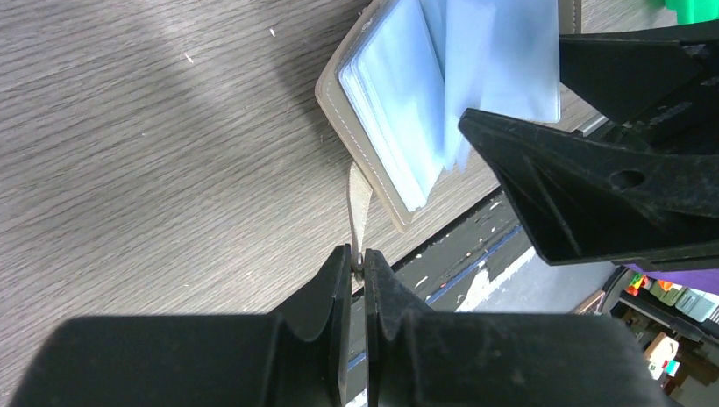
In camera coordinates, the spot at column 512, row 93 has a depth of 0.198 m.
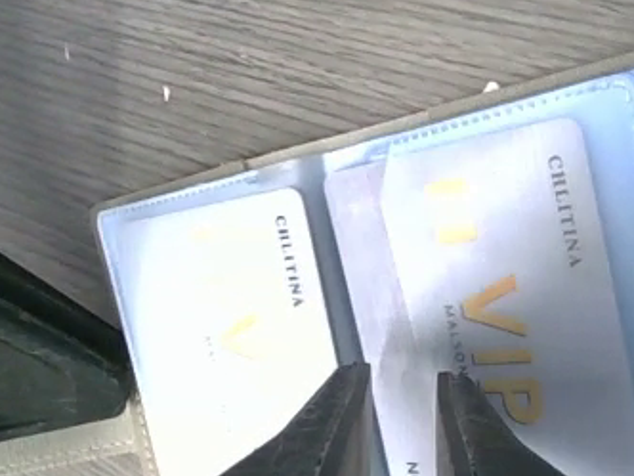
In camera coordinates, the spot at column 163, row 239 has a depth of 0.181 m.
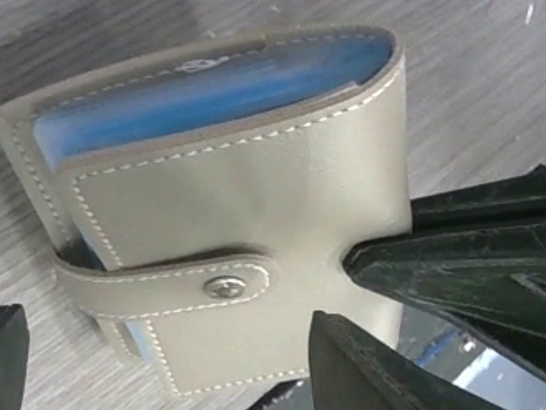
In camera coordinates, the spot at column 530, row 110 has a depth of 0.361 m.
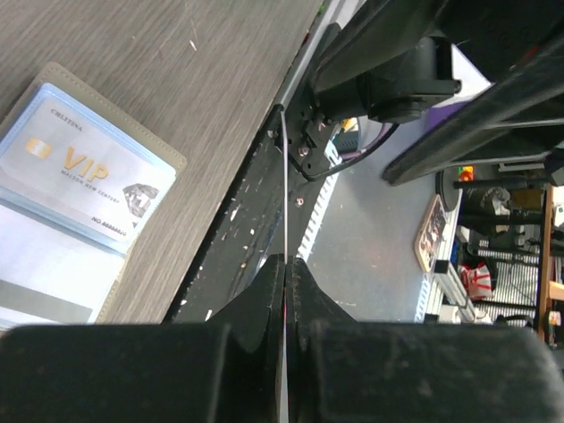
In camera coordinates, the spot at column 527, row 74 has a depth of 0.117 m.
